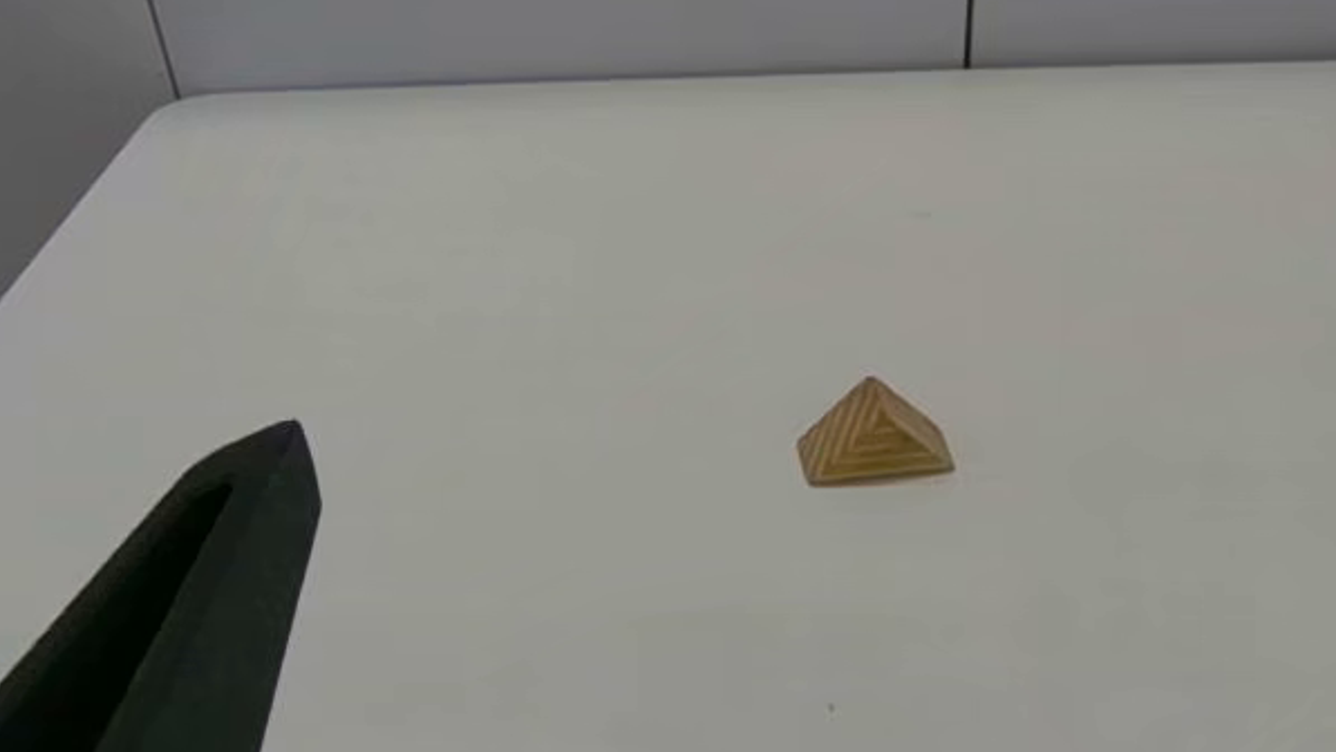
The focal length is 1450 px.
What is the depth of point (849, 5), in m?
0.696
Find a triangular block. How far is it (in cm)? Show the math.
Position in the image: (871, 437)
Endpoints: (799, 441), (932, 421)
Apparent size = √((932 - 799)² + (441 - 421)²) = 134 px
Actual size ≈ 4.3 cm
Distance from the camera = focal length × actual size / apparent size = 1450 × 4.3 / 134 = 46.5 cm
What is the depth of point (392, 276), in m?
0.570
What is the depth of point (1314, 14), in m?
0.701
